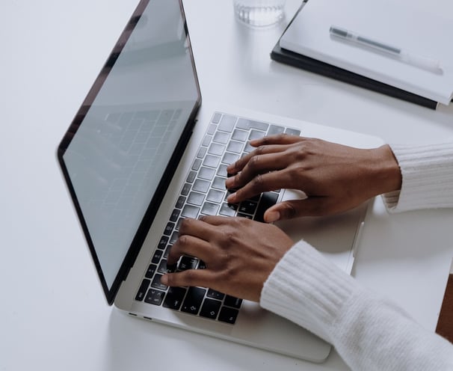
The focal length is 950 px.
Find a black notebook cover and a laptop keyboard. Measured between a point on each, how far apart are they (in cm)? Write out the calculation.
Black notebook cover: at (347, 76), depth ≈ 117.2 cm
Laptop keyboard: at (208, 203), depth ≈ 105.9 cm
Difference across the image ≈ 22.9 cm
Depth difference = 117.2 - 105.9 = 11.3 cm
Straight-line distance = sqrt(difference across the image^2 + depth difference^2) = sqrt(22.9^2 + 11.3^2) = 25.5 cm
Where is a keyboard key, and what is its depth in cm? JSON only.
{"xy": [252, 124], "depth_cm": 112.6}
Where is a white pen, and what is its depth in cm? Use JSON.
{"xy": [387, 49], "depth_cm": 117.0}
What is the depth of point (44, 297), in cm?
102.2
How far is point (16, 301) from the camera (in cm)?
102.5
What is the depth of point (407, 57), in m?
1.161
